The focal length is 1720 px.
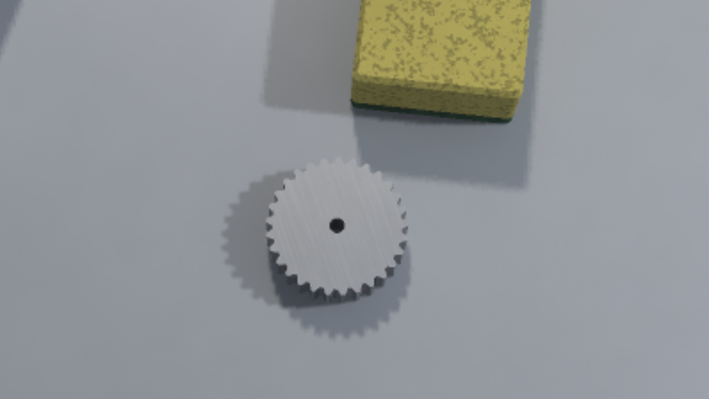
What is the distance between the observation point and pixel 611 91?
66.8 cm

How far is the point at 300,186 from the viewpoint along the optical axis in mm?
639

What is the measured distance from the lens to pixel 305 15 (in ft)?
2.21

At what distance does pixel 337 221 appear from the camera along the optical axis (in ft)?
2.10

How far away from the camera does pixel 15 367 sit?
635 mm

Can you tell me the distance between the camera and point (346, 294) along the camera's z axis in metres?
0.64

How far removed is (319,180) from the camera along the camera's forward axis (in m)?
0.64

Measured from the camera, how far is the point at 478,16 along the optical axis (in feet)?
2.09
